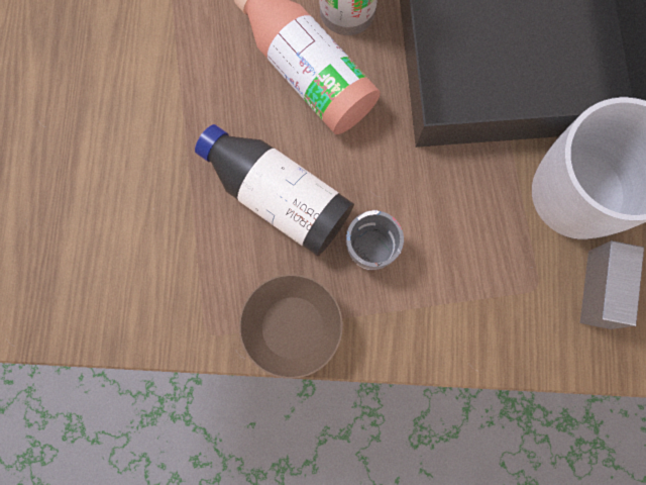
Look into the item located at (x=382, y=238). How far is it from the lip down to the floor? 4.4 cm
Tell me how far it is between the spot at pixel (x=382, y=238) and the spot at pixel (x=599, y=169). 20.3 cm
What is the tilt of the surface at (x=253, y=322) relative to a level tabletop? 56 degrees
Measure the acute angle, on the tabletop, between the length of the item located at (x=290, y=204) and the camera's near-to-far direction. 53 degrees
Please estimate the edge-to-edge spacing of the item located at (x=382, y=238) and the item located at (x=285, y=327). 3.2 cm
